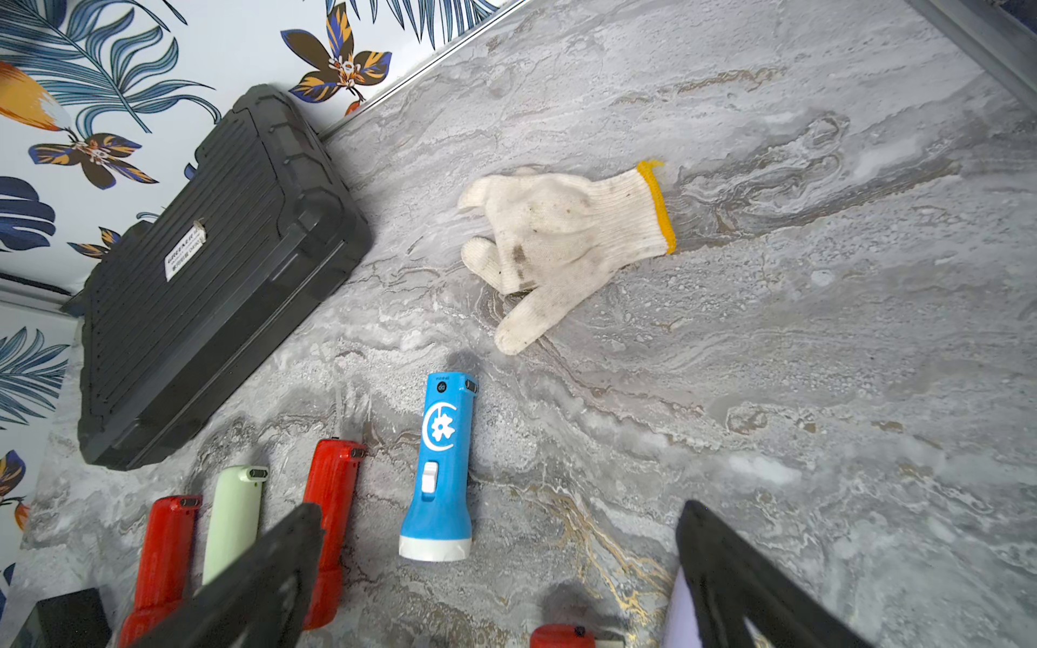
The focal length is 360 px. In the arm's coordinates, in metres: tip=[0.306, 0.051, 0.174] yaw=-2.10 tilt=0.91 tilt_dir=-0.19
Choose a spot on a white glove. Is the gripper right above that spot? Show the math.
White glove: pixel (574, 228)
Spot straight below the gripper: (602, 493)
Offset right in the picture: about -0.001 m
Offset up in the picture: about 0.174 m
Picture right, in the arm's axes = (cos(yaw), sin(yaw)) = (cos(-2.10), sin(-2.10)) = (-0.505, -0.863)
Picture up, in the arm's axes = (-sin(yaw), cos(yaw)) = (0.863, -0.505)
Move = offset right * picture right + offset up * picture up = -0.001 * (-0.505, -0.863) + 0.174 * (0.863, -0.505) = (0.151, -0.087) m
Goal = tip + move = (0.306, 0.051) + (0.151, -0.087) = (0.457, -0.036) m
Length of the move = sqrt(0.151^2 + (-0.087)^2) = 0.174 m
Lined up (within 0.02 m)? 0.174 >= 0.02, so no
